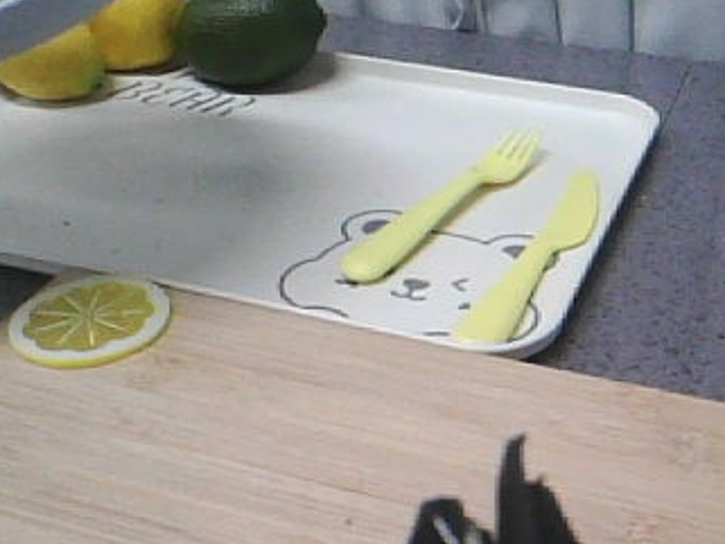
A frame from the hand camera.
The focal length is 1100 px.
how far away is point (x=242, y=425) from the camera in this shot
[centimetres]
Point (x=242, y=425) has a depth from the camera of 38.9 cm.
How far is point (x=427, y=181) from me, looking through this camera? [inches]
The depth of point (x=427, y=181) is 21.9 in.
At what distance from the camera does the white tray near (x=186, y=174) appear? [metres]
The white tray near (x=186, y=174) is at a depth of 0.576 m.
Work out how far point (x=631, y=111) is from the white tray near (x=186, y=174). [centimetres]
Straight-line distance, point (x=631, y=111) to the white tray near (x=186, y=174): 24.3 cm.
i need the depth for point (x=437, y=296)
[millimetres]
Seen from the camera, point (x=437, y=296) lies at a depth of 469 mm.
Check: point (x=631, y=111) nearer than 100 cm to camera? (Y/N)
Y
